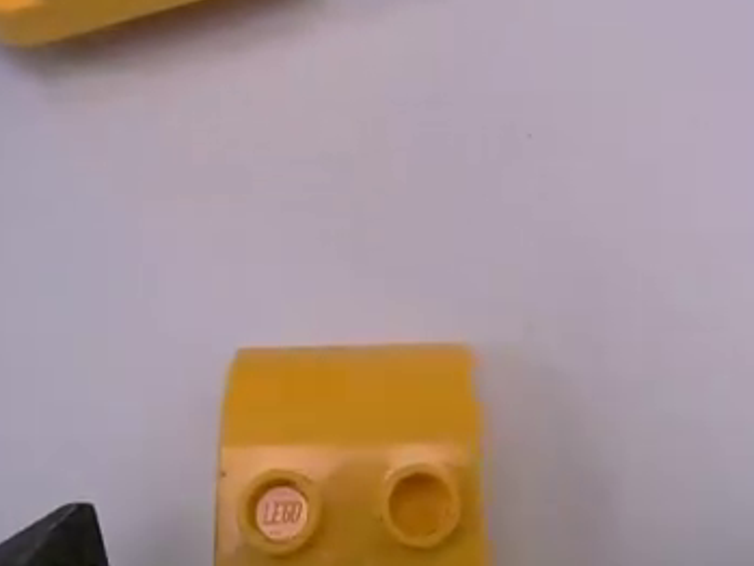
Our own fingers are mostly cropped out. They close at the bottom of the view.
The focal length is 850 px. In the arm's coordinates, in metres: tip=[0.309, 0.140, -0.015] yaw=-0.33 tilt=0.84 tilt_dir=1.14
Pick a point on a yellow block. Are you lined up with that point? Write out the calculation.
Yellow block: at (351, 564)
Spot straight below the gripper: (460, 550)
Offset right in the picture ≈ -0.013 m
Offset up in the picture ≈ -0.001 m
Picture right, in the arm's axes = (cos(yaw), sin(yaw)) = (cos(-0.33), sin(-0.33)) = (0.946, -0.324)
Picture up, in the arm's axes = (-sin(yaw), cos(yaw)) = (0.324, 0.946)
Move = offset right · picture right + offset up · picture up = -0.013 · (0.946, -0.324) + (-0.001) · (0.324, 0.946) = (-0.013, 0.003) m
Target = tip + move = (0.309, 0.140) + (-0.013, 0.003) = (0.296, 0.143) m
Length of the move = √((-0.013)² + 0.003²) = 0.013 m
Lined up (within 0.02 m)? 0.013 < 0.02, so yes
